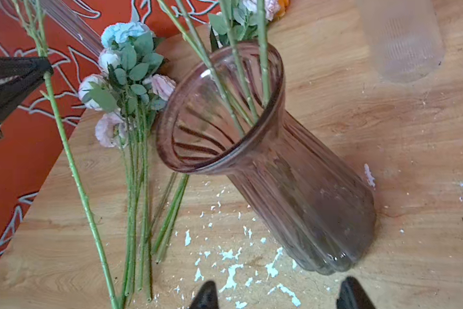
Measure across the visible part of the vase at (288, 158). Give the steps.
Real size ≈ 21.3 cm
Endpoints: (183, 79), (374, 223)
Size in pixels = √((374 - 183)² + (223 - 79)²) = 239 px
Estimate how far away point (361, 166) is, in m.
0.375
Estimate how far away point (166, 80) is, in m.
0.630
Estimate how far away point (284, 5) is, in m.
0.634
